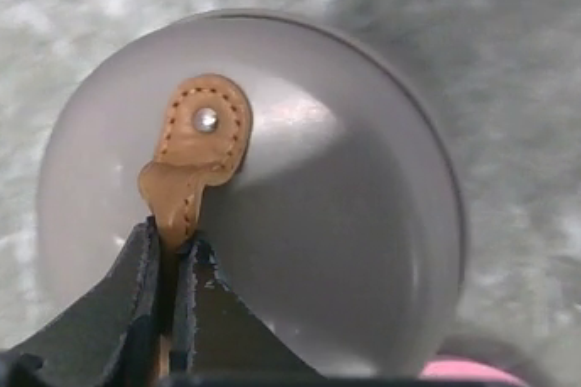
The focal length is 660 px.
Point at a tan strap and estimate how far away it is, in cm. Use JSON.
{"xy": [201, 146], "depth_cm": 14.6}
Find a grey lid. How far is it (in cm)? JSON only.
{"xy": [336, 230], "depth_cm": 14.8}
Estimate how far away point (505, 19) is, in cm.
28.8
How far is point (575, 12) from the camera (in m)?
0.283
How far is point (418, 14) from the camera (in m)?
0.294
